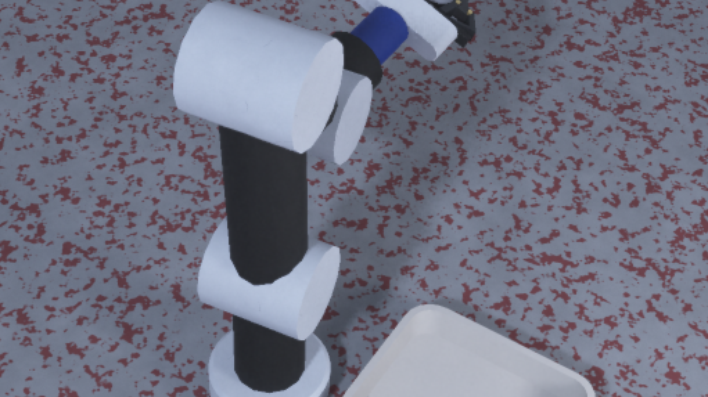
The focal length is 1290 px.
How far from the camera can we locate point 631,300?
4.118 ft

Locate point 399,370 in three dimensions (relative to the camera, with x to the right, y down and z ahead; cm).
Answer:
(4.2, 15.7, 118.1)

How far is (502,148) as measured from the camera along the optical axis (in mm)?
1398

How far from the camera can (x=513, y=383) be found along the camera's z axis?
1.18 metres

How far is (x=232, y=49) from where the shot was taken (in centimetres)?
84.7

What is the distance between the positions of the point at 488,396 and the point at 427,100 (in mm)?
406

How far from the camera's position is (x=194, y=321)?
1213 mm

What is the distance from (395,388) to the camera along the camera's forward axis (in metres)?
1.17

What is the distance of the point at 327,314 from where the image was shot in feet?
4.02

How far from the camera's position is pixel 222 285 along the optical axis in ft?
3.36

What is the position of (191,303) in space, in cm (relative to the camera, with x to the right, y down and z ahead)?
(-15.3, 10.0, 122.8)

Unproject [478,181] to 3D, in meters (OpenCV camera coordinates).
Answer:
(0.132, -0.018, 1.360)

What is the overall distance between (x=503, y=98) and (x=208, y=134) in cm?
33.5

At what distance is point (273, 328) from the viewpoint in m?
1.03
